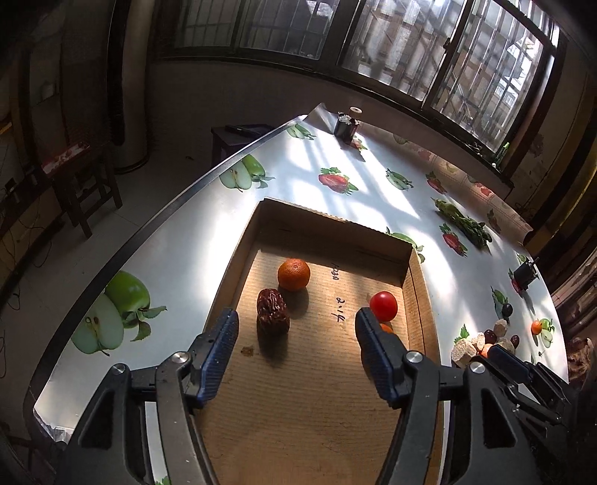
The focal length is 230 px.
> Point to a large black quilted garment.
I can't see the large black quilted garment here.
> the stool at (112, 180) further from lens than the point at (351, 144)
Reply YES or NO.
YES
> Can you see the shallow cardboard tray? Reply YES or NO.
YES
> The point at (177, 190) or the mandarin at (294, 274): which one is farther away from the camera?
the point at (177, 190)
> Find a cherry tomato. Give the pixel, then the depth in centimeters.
(383, 306), 21 cm
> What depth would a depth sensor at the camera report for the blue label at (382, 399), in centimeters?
I'd need a view that shows the blue label, and this one doesn't.
